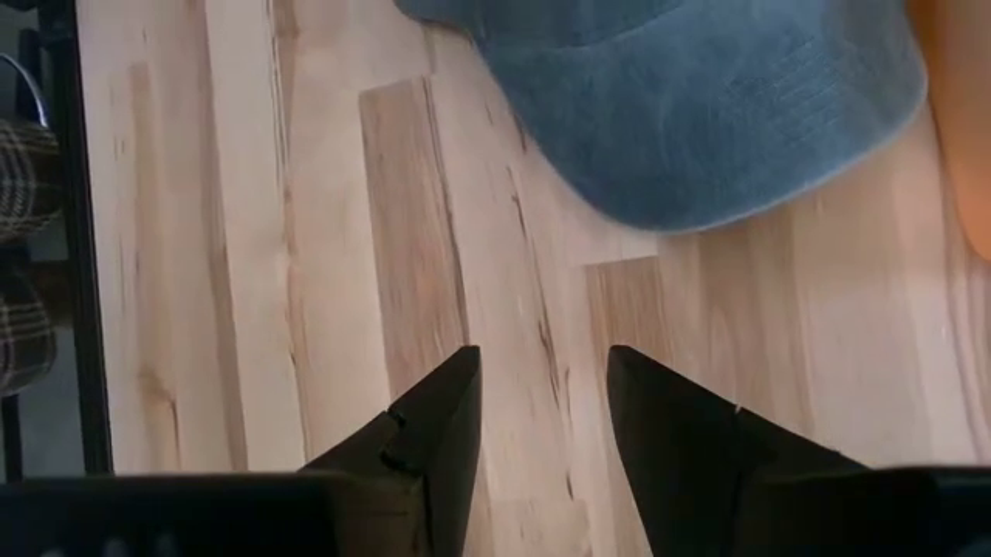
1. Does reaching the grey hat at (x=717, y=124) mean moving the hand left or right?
Right
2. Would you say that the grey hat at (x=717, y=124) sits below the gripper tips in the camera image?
No
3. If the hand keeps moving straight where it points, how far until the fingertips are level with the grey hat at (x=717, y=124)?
~8.3 centimetres
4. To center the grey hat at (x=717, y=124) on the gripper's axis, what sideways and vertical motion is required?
Right 6.3 centimetres, up 4.5 centimetres
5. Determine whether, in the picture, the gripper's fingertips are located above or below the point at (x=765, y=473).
Above
